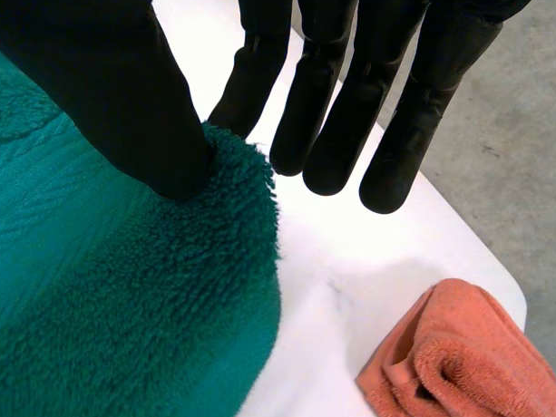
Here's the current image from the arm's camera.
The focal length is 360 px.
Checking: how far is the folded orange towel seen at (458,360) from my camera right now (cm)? 26.5
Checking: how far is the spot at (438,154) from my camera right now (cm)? 63.2
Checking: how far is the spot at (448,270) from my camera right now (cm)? 50.4
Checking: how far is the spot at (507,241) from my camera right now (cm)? 61.0
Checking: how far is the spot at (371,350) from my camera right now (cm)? 33.9
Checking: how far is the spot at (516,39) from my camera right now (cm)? 51.5
